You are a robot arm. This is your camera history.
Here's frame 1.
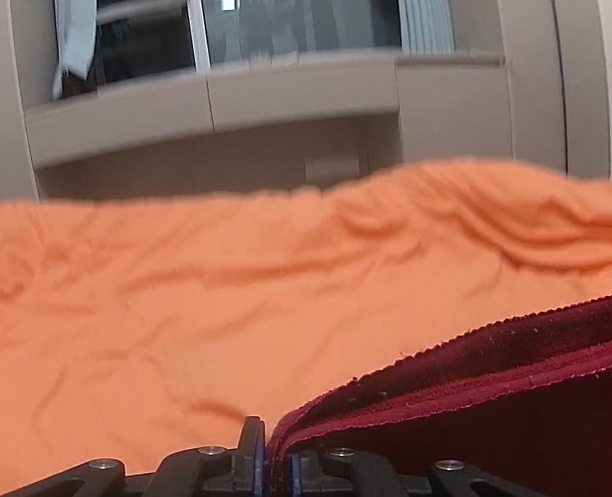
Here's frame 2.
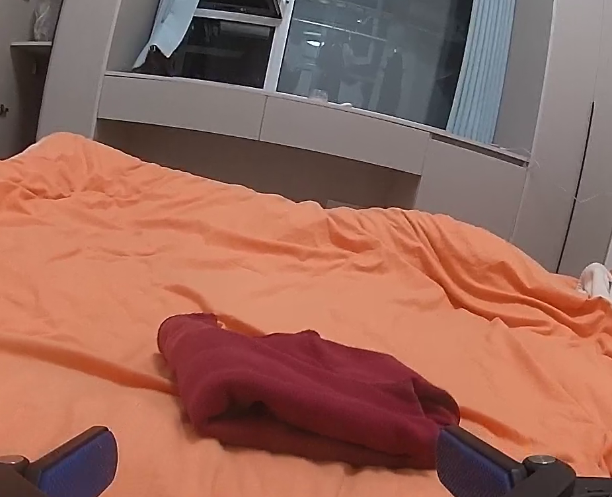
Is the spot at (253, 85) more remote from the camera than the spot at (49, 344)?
Yes
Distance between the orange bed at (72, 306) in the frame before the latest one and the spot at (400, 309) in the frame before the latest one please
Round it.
2 ft
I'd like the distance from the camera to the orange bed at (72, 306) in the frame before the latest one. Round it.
3 ft
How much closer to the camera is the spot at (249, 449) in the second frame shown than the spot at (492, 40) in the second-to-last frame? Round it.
5 ft
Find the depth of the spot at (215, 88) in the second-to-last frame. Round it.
6 ft
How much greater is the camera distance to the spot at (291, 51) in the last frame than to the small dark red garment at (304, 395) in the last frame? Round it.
8 ft
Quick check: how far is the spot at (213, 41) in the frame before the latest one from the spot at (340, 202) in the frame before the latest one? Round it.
6 ft
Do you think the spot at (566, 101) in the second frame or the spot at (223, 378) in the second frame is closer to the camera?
The spot at (223, 378) in the second frame
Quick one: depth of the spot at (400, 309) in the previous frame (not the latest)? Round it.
2 ft
